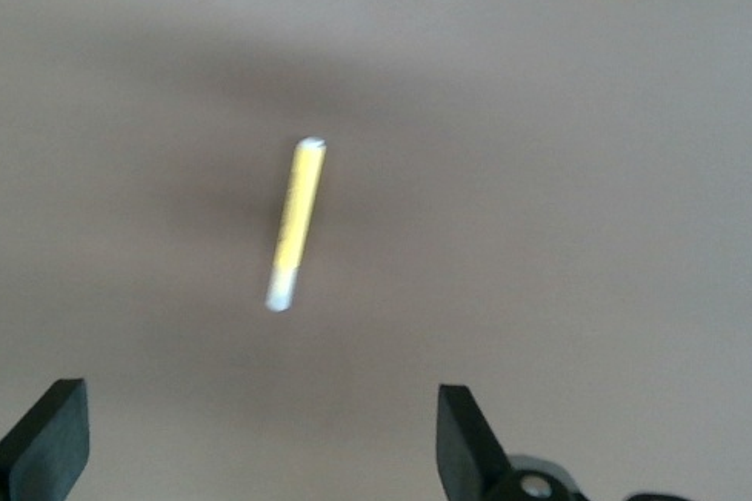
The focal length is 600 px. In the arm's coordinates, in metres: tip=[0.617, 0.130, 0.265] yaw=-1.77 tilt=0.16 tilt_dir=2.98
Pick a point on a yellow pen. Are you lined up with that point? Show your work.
Yellow pen: pixel (308, 159)
Spot straight below the gripper: (284, 157)
Gap right in the picture ≈ 0.016 m
Gap up in the picture ≈ -0.001 m
Picture right, in the arm's axes = (cos(yaw), sin(yaw)) = (cos(-1.77), sin(-1.77)) = (-0.198, -0.980)
Picture up, in the arm's axes = (-sin(yaw), cos(yaw)) = (0.980, -0.198)
Move = gap right × picture right + gap up × picture up = 0.016 × (-0.198, -0.980) + (-0.001) × (0.980, -0.198) = (-0.004, -0.015) m
Goal = tip + move = (0.617, 0.130) + (-0.004, -0.015) = (0.613, 0.115) m
Length of the move = √((-0.004)² + (-0.015)²) = 0.016 m
Lined up (within 0.02 m)? 0.016 < 0.02, so yes
